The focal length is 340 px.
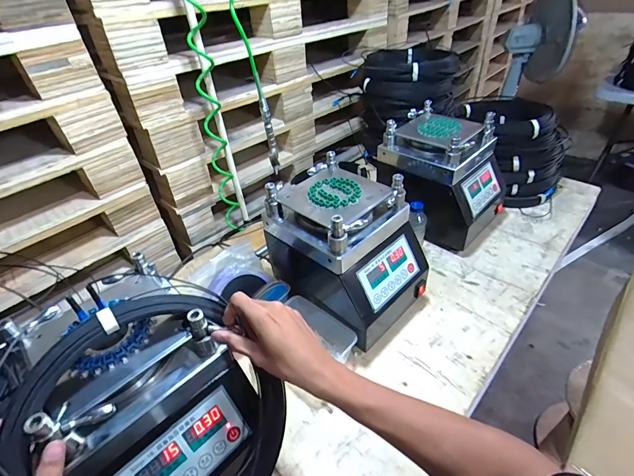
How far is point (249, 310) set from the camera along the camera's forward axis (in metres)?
0.396

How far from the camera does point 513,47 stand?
5.793ft

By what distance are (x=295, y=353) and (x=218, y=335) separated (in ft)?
0.337

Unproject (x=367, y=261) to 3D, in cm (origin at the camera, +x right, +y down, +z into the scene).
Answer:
(9.6, 4.4, 64.8)

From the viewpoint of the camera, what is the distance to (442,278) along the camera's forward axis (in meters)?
0.860

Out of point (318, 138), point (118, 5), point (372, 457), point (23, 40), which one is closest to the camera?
point (372, 457)

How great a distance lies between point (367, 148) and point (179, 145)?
2.257 feet

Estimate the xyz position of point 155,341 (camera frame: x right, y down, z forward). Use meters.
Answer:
(-0.204, 0.132, 0.436)

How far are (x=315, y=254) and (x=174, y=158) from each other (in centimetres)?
53.9

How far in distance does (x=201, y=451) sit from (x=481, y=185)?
83.7 centimetres

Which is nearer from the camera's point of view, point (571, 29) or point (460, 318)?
point (460, 318)

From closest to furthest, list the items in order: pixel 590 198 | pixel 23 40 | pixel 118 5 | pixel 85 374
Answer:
pixel 85 374 < pixel 23 40 < pixel 118 5 < pixel 590 198

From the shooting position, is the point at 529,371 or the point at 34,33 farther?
the point at 529,371

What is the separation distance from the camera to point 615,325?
0.890m

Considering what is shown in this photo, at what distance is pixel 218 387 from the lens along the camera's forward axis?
47.8 centimetres

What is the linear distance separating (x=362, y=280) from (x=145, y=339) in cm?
36.6

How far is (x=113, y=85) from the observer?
33.56 inches

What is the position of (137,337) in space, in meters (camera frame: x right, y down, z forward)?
(-0.228, 0.126, 0.438)

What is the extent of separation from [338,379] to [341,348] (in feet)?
1.077

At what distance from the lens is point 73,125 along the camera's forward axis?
2.454 ft

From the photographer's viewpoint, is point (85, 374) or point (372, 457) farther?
point (372, 457)

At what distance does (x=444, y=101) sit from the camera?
1135 millimetres

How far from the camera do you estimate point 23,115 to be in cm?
69.2
